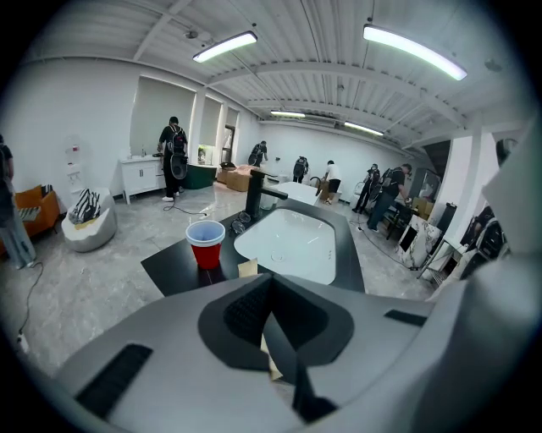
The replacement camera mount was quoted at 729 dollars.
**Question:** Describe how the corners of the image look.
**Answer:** The corners are dark, with a rounded black vignette around the wide-angle view.

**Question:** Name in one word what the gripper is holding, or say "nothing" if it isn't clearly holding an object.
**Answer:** Nothing

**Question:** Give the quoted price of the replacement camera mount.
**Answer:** The replacement camera mount was quoted at 729 dollars.

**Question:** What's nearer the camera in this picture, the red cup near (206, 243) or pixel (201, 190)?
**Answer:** the red cup near (206, 243)

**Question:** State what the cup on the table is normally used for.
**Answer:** Holding drinks

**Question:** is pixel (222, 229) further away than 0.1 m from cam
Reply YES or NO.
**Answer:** YES

